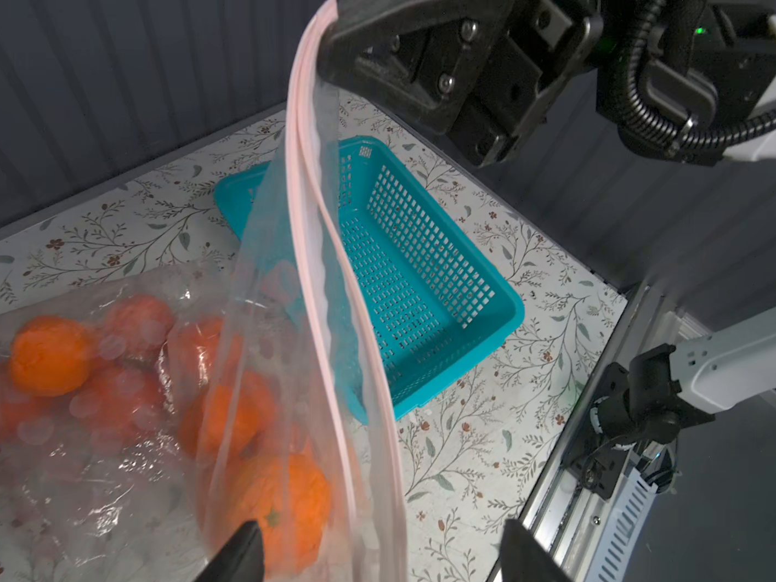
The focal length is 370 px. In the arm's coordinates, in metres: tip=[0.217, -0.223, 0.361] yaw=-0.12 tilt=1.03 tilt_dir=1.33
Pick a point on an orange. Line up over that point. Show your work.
Orange: pixel (52, 348)
Where the gripper would land: (380, 537)
Gap right in the image: about -0.242 m
Gap up in the image: about 0.144 m
Image right, in the arm's axes = (cos(yaw), sin(yaw)) = (cos(-0.12), sin(-0.12)) = (0.993, -0.120)
Image up, in the arm's axes = (-sin(yaw), cos(yaw)) = (0.120, 0.993)
Move = gap right * image right + gap up * image up = -0.242 * (0.993, -0.120) + 0.144 * (0.120, 0.993) = (-0.223, 0.172) m
Target = tip + move = (0.217, -0.223) + (-0.223, 0.172) = (-0.006, -0.051) m
Length of the move = sqrt((-0.223)^2 + 0.172^2) = 0.282 m
Lined up before the move (within 0.02 m)? 0.282 >= 0.02, so no
